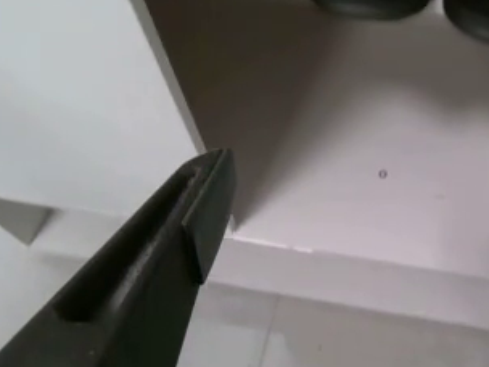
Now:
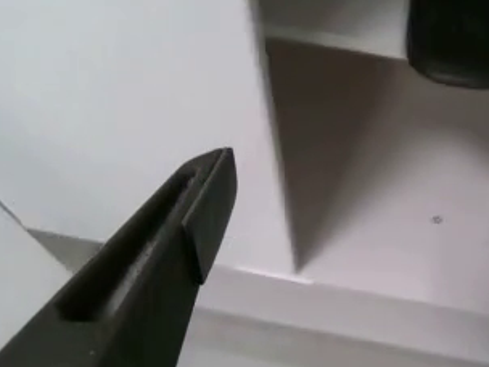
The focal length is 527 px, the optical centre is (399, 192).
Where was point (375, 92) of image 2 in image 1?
[323, 44]
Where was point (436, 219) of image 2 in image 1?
[382, 173]
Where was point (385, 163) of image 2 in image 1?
[331, 117]
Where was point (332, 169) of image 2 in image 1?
[276, 125]
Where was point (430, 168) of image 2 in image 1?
[378, 121]
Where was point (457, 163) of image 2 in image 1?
[407, 115]
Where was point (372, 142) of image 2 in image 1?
[318, 96]
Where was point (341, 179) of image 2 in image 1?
[285, 135]
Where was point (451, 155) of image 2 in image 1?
[400, 107]
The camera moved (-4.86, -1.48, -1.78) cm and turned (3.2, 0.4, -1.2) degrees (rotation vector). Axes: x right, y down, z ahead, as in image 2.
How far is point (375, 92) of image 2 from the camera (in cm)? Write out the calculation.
Same point in image 1: (323, 44)
Lens distortion: small
With the camera's turn undone = (323, 44) rotated by (-3.2, -0.4, 1.2) degrees = (323, 74)
Disparity in x = 323 - 375 = -52 px
Pixels from centre = 323 - 399 = -76 px
Depth = (focal length × move right - pixels from centre × move ahead) / disparity = (527 × (-4.86) - (-76) × (-1.78)) / (-52) = (-2561.22 - 135.28) / (-52) = -2696.5 / (-52) = 51.9 cm
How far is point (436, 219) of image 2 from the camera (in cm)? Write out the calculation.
Same point in image 1: (382, 173)
Lens distortion: small
With the camera's turn undone = (382, 173) rotated by (-3.2, -0.4, 1.2) degrees = (378, 202)
Disparity in x = 378 - 436 = -58 px
Pixels from centre = 378 - 399 = -21 px
Depth = (focal length × move right - pixels from centre × move ahead) / disparity = (527 × (-4.86) - (-21) × (-1.78)) / (-58) = (-2561.22 - 37.38) / (-58) = -2598.6 / (-58) = 44.8 cm
